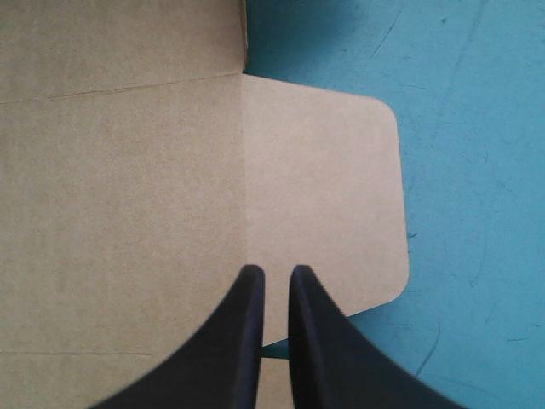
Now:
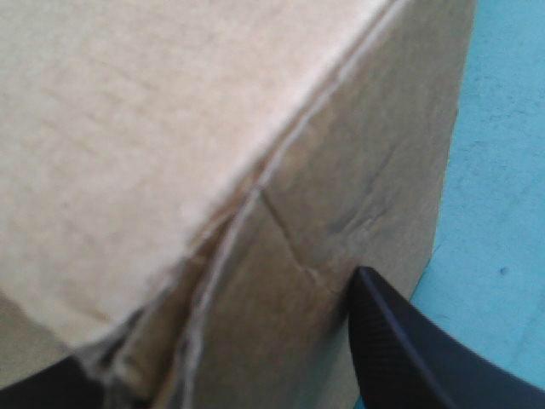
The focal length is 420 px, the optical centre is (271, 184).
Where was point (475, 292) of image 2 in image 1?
[427, 38]
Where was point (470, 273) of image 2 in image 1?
[422, 27]
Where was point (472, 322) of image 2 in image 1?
[426, 57]
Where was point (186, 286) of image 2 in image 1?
on the gripper
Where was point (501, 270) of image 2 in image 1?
[443, 20]
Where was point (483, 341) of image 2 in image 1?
[434, 67]
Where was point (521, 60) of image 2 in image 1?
out of view
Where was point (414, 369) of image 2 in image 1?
on the gripper
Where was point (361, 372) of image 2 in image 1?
on the gripper
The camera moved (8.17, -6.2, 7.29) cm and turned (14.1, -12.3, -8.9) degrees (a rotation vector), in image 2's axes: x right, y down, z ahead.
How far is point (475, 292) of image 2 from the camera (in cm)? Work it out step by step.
Match in image 1: (427, 38)
Lens distortion: small
Corrected for the turn = (427, 38) rotated by (-14.1, 12.3, 8.9) degrees = (544, 171)
Shift in y = 171 − 292 = -121 px
Pixels from centre = 171 − 184 = -13 px
Depth = (focal length × move down − pixels from centre × move ahead) / shift = (420 × (-6.2) − (-13) × 7.29) / (-121) = (-2604 − (-94.77)) / (-121) = -2509.23 / (-121) = 20.7 cm
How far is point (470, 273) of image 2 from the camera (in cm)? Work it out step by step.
Match in image 1: (422, 27)
Lens distortion: small
Corrected for the turn = (422, 27) rotated by (-14.1, 12.3, 8.9) degrees = (539, 159)
Shift in y = 159 − 273 = -114 px
Pixels from centre = 159 − 184 = -25 px
Depth = (focal length × move down − pixels from centre × move ahead) / shift = (420 × (-6.2) − (-25) × 7.29) / (-114) = (-2604 − (-182.25)) / (-114) = -2421.75 / (-114) = 21.2 cm
